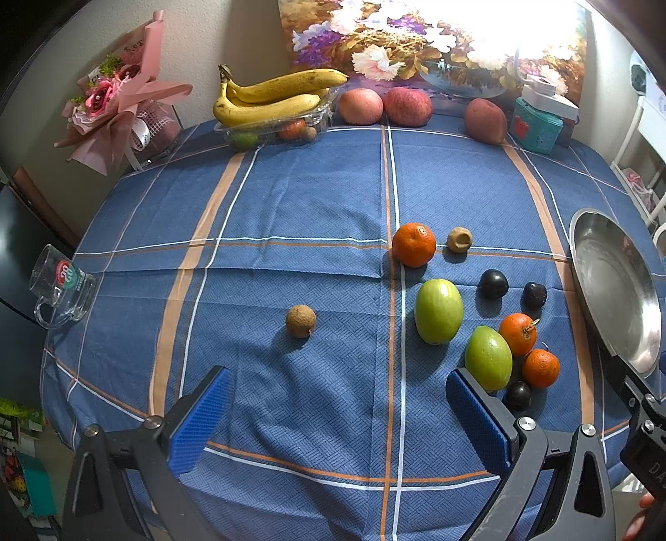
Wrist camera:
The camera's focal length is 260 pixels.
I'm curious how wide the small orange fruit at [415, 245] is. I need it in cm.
3.7 cm
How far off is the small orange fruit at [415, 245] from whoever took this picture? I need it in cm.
20.3 cm
